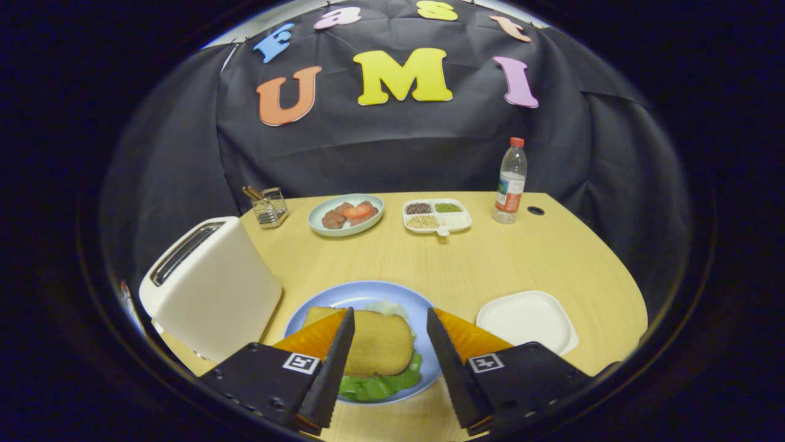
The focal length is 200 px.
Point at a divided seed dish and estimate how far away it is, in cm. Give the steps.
Location: (436, 215)
Edge pixels: (402, 217), (471, 217)
Apparent size = 471 − 402 = 69 px
Physical size ≈ 16.6 cm
Depth = focal length × physical size ÷ apparent size = 200 × 16.6 ÷ 69 = 48.1 cm
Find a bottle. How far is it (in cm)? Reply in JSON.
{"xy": [510, 181], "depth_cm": 37.8}
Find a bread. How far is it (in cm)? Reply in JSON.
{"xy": [377, 342], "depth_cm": 16.8}
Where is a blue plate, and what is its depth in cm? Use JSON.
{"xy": [343, 297], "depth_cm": 25.6}
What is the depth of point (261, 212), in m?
0.458
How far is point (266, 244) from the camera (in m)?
0.422
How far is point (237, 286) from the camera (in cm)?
17.1
